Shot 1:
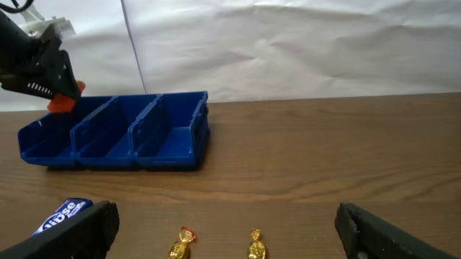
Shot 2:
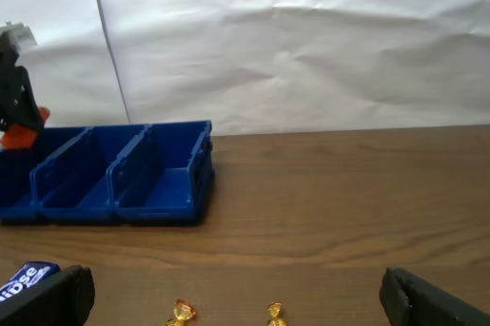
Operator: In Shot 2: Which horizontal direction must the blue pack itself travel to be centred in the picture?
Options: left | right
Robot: right
